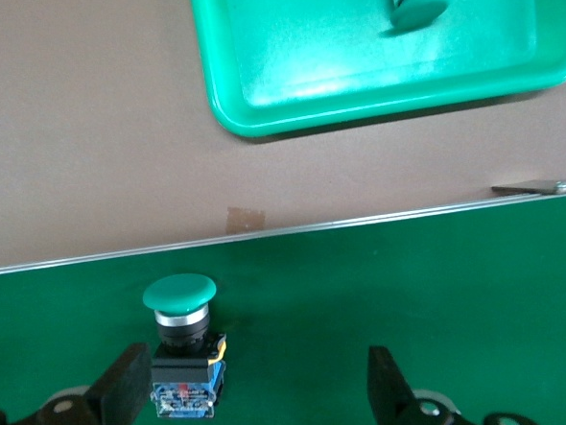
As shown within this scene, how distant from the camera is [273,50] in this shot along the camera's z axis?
0.272 m

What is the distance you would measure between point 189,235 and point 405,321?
0.560 feet

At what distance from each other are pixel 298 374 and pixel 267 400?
0.027 metres

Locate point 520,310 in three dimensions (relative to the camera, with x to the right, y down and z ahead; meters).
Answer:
(0.139, 0.057, 0.213)

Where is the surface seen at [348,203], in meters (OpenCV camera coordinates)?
(0.050, -0.006, 0.282)

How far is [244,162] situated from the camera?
0.283m

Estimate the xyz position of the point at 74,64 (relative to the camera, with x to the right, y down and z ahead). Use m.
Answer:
(-0.158, -0.112, 0.283)

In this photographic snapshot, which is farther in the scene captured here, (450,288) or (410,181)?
(410,181)

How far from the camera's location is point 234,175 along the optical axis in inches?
11.21

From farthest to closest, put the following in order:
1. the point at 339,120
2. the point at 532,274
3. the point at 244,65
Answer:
the point at 244,65 > the point at 339,120 > the point at 532,274

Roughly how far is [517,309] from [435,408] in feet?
0.483

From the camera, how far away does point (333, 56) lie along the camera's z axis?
0.270 meters

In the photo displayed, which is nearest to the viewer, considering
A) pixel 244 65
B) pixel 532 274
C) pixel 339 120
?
pixel 532 274

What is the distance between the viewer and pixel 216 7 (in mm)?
259

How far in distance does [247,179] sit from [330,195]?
0.212 feet

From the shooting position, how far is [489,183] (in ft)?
0.897

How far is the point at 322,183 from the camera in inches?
11.08

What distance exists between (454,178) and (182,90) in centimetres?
21.3

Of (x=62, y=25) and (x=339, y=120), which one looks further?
(x=62, y=25)

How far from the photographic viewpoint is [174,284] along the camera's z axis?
0.702ft

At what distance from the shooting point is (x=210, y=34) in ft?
0.824

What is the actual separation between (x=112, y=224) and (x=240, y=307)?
5.51 inches
